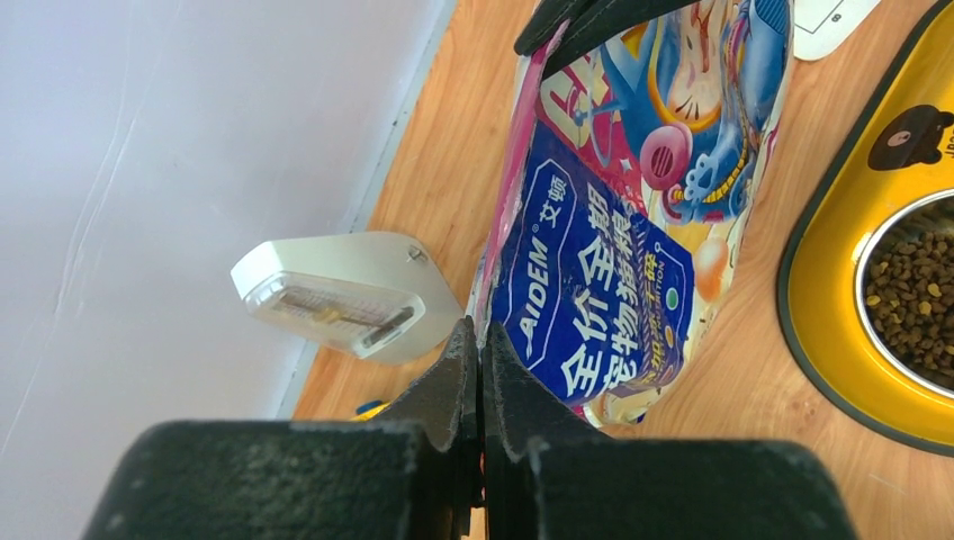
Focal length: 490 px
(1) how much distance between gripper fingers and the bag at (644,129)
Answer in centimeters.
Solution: 12.1 centimetres
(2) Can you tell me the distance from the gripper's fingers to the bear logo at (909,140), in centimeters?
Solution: 35.9 centimetres
